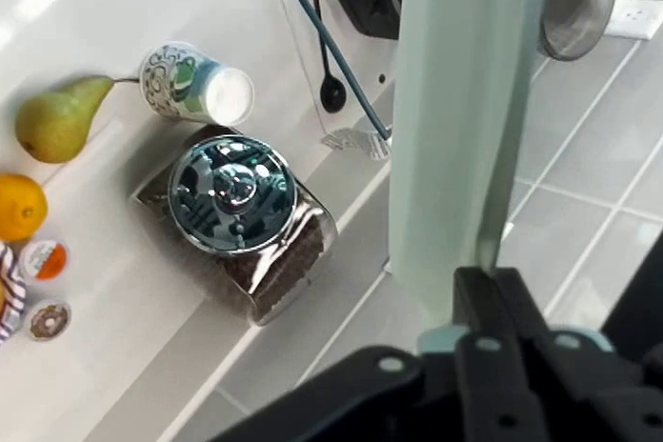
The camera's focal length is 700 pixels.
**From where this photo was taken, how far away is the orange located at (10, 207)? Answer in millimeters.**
Somewhere near 664 mm.

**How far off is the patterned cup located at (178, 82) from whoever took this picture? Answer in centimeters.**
Close to 73.2 cm.

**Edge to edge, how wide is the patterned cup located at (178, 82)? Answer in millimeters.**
Something like 74 mm.

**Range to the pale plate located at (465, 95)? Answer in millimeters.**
161 mm or so.

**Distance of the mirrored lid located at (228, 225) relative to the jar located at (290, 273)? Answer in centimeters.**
About 9.8 cm.

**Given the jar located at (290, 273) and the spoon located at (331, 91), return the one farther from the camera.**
It would be the spoon.

